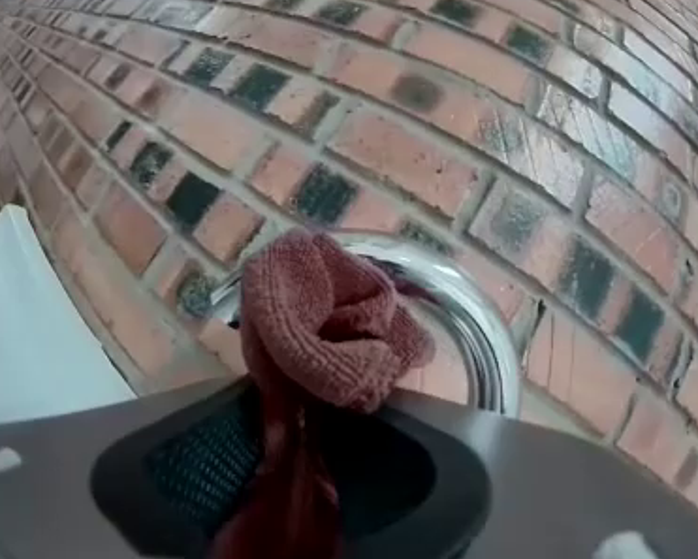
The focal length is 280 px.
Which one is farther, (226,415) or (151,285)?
(151,285)

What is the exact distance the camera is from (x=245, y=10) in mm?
227

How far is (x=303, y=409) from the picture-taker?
0.095 metres

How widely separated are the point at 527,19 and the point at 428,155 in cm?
21.0

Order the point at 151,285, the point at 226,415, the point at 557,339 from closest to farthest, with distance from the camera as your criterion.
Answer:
the point at 226,415
the point at 557,339
the point at 151,285

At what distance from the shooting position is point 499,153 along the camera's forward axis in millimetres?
197

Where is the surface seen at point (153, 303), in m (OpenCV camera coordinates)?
(-0.165, 0.026, 0.210)

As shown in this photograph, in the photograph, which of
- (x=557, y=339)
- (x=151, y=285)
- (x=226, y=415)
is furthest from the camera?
(x=151, y=285)

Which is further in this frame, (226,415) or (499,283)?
(499,283)

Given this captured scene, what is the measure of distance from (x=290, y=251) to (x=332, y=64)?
0.218m

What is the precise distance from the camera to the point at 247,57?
0.221 meters

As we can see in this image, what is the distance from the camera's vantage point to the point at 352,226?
0.203 m

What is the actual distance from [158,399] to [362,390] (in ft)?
0.191

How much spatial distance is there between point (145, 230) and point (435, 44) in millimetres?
319

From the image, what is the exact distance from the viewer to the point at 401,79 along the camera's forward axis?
20.7 cm

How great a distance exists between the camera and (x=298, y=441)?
9.8 cm

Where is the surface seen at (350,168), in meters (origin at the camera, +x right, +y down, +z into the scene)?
(0.003, -0.083, 0.205)

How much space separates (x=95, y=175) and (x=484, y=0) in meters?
0.469

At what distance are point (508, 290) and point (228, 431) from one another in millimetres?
189

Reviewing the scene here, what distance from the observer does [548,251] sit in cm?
19.1

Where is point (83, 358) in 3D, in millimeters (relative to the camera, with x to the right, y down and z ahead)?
(-241, 84, 197)

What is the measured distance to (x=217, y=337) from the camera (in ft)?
0.670
